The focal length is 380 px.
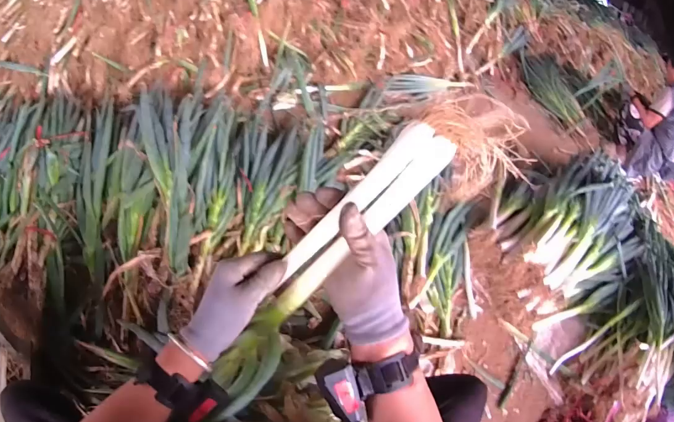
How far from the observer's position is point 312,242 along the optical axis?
375 mm

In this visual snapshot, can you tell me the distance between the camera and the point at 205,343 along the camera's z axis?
1.106ft

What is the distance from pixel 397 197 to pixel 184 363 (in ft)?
0.83

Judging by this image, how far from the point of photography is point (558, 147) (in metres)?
1.88

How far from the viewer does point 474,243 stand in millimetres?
1216

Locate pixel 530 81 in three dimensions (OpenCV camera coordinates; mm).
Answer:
(1354, -795, 2206)

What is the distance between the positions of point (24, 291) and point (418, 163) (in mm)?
892

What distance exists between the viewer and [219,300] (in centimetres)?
34.2

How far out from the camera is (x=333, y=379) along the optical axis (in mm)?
331

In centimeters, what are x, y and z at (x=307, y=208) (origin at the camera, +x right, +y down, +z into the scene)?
(-2.8, -0.2, 36.1)

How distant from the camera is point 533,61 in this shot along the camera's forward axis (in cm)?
231.1

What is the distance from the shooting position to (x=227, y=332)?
34.5cm

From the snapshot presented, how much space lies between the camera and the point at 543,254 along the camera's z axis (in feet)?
3.65

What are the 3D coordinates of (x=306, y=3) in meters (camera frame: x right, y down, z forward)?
(-0.101, -0.936, 1.544)

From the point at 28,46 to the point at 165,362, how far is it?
1547mm

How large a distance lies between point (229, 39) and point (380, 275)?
4.624ft
